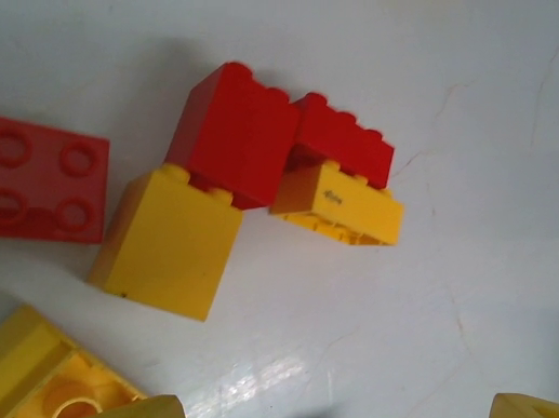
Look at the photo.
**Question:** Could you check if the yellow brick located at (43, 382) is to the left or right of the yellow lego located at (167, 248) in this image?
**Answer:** Left

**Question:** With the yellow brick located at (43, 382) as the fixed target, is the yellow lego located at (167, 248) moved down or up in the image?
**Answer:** Down

